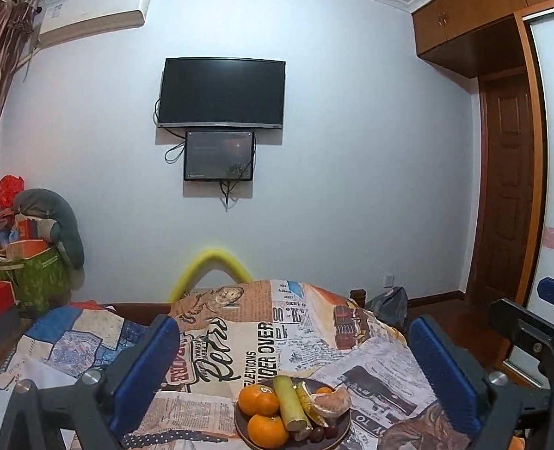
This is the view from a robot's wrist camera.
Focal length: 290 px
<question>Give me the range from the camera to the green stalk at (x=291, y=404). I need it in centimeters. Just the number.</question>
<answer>36</answer>
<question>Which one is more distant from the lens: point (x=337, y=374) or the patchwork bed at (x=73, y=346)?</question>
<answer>patchwork bed at (x=73, y=346)</answer>
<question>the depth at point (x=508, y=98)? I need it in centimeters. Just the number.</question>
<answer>152</answer>
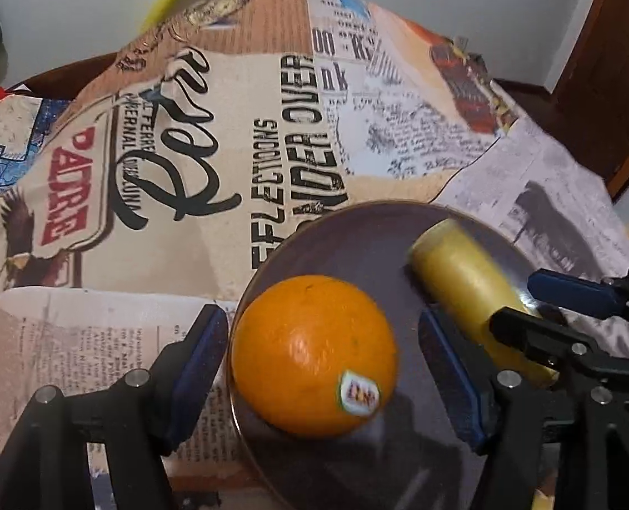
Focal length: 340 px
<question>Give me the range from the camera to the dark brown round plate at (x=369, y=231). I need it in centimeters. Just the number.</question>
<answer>19</answer>
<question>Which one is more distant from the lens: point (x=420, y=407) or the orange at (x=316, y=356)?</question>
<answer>point (x=420, y=407)</answer>
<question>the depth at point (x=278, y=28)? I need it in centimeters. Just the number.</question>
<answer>38</answer>
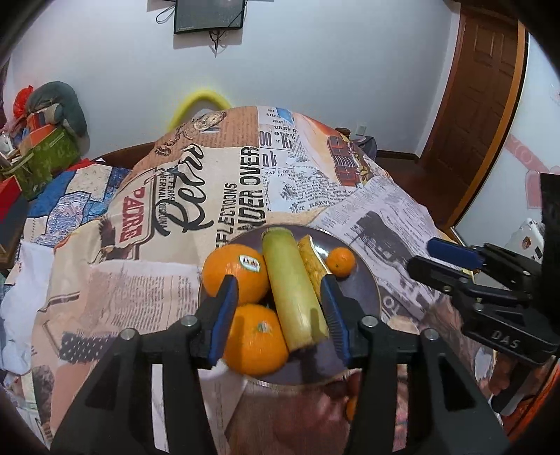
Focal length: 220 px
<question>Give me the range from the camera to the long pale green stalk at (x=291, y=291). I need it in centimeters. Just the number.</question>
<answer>16</answer>
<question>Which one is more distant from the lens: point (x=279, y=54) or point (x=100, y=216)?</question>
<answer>point (x=279, y=54)</answer>
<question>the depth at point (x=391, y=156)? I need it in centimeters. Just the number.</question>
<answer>193</answer>
